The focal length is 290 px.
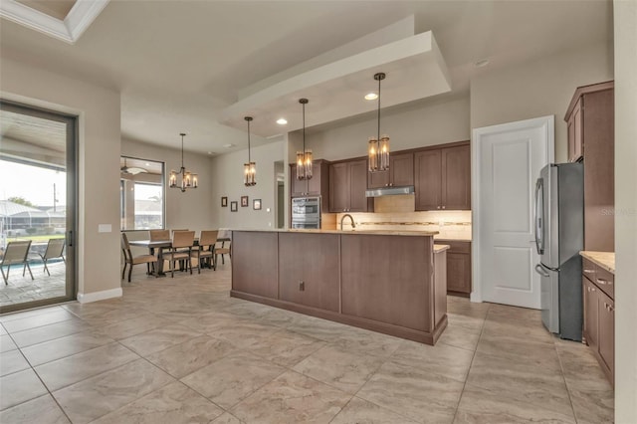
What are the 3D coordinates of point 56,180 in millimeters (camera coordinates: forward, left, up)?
(4281, 3817, 456)

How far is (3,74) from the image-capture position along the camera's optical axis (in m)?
3.57

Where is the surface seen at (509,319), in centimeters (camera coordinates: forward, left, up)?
(343, -222, -126)

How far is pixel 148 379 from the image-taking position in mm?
2160

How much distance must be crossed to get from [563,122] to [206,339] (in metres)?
4.79

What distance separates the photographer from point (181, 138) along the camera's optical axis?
745 cm

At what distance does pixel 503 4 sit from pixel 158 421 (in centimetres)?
432

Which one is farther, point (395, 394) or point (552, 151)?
point (552, 151)

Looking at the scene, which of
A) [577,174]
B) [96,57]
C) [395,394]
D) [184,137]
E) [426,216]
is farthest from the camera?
[184,137]

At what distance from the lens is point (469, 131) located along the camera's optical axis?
4914 mm

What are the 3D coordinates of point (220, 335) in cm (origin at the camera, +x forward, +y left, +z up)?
(298, 99, -125)

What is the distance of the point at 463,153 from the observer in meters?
4.61

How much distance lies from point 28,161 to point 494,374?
5944 mm

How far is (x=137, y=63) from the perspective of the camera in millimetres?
3787

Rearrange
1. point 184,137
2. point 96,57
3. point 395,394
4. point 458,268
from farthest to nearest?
1. point 184,137
2. point 458,268
3. point 96,57
4. point 395,394

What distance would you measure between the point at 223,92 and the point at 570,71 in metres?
4.71

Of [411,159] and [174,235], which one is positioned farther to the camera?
[174,235]

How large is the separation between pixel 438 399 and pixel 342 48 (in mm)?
3479

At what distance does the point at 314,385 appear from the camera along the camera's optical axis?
6.81 ft

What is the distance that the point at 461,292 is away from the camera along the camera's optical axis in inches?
174

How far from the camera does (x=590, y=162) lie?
2688 millimetres

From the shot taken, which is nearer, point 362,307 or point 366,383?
point 366,383

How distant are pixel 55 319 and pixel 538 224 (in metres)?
5.62
